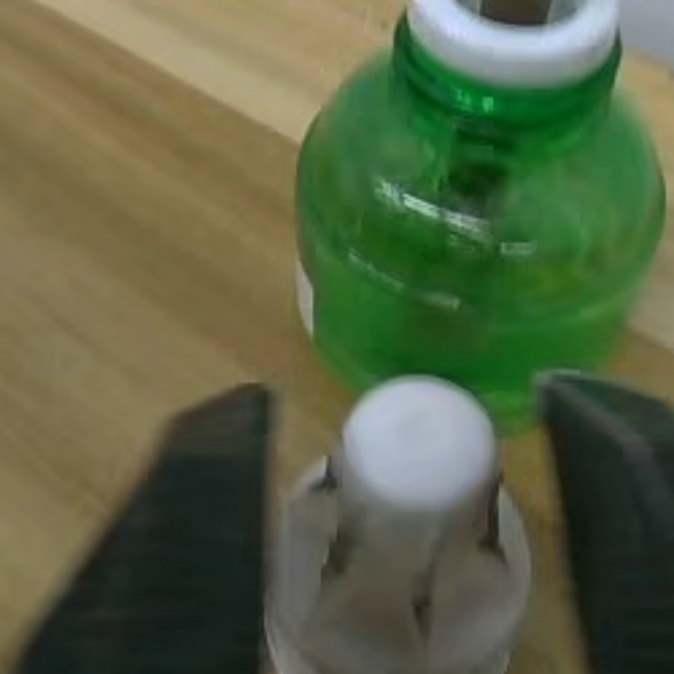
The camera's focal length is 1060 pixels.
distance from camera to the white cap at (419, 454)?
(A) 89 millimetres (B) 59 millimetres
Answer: A
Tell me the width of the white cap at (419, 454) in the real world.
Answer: 13 millimetres
